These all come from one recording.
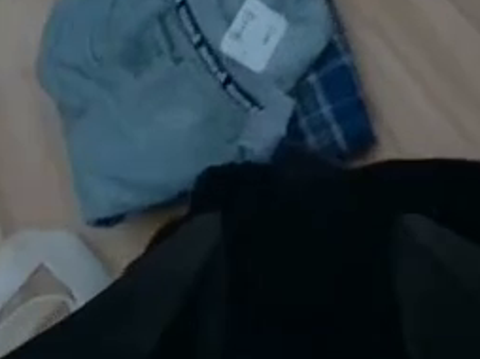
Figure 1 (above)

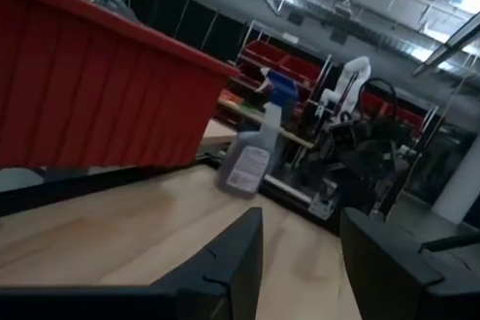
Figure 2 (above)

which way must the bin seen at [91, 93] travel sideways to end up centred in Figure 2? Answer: Right
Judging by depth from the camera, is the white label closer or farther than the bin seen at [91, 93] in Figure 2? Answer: Farther
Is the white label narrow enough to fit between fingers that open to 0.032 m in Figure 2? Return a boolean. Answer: False
